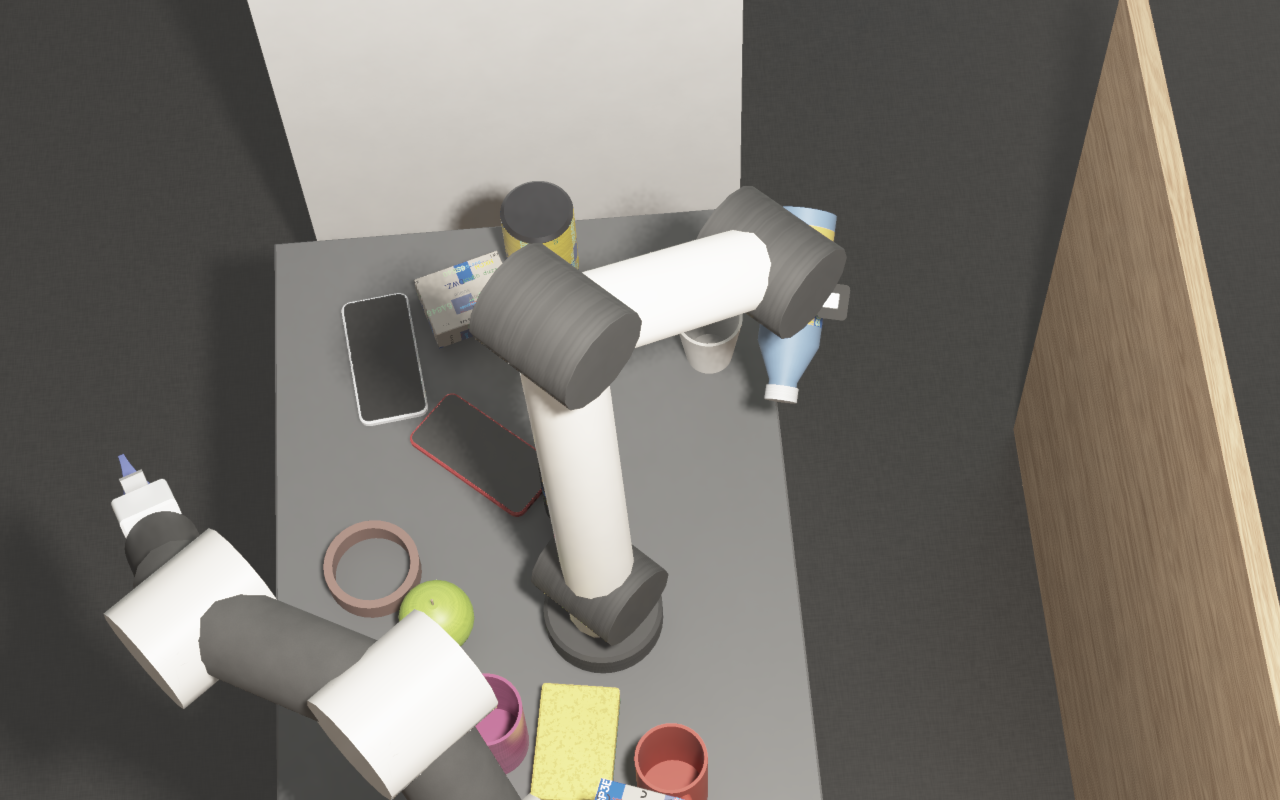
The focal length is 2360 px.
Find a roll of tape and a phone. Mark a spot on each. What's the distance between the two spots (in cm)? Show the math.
Roll of tape: pixel (358, 536), depth ~ 231.0 cm
Phone: pixel (384, 359), depth ~ 240.5 cm
Difference across the image ~ 17.6 cm
Depth difference = 240.5 - 231.0 = 9.5 cm
Total distance = sqrt(difference across the image**2 + depth difference**2) = sqrt(17.6**2 + 9.5**2) = 20.0 cm
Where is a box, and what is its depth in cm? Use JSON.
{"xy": [454, 296], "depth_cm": 241.3}
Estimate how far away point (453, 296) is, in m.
2.413
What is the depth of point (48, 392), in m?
3.099
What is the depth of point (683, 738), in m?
2.144
